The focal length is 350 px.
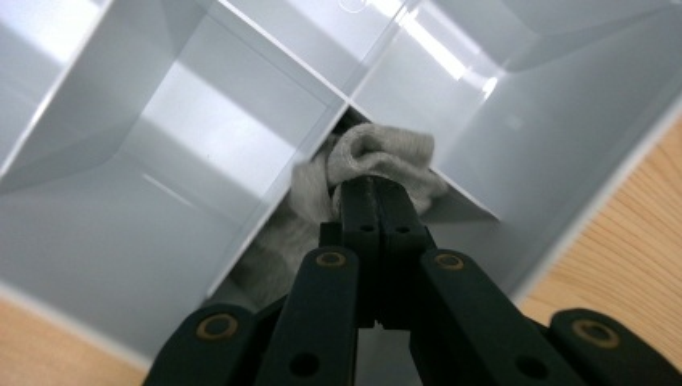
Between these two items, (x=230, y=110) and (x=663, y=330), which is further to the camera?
(x=663, y=330)

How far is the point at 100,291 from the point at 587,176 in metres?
0.13

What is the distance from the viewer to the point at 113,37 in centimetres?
9.6

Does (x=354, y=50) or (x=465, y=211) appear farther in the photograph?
(x=354, y=50)

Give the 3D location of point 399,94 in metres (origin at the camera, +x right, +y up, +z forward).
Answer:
(0.025, 0.042, 0.149)

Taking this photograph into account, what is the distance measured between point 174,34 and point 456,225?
0.12 meters

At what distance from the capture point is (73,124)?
0.10 meters

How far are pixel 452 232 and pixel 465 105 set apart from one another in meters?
0.07

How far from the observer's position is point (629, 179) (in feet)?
0.56

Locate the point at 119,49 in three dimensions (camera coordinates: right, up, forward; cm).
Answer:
(-6.5, 4.2, 10.2)

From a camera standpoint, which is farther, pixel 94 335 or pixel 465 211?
pixel 465 211

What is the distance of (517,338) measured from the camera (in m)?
0.05

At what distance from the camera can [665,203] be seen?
17.7 cm

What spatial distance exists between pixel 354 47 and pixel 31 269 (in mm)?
126

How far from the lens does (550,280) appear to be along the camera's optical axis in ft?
0.59

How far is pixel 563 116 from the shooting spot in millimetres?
110

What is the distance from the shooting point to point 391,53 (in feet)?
0.48
